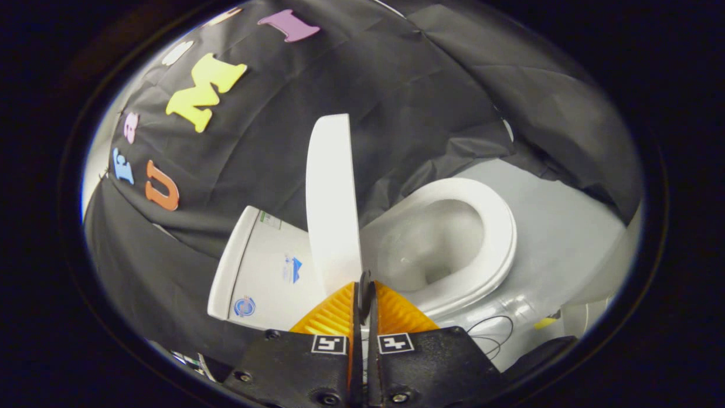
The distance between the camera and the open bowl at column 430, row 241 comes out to 20.9 inches.
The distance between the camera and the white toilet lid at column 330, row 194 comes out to 5.3 inches.
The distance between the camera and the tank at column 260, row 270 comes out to 14.1 inches.
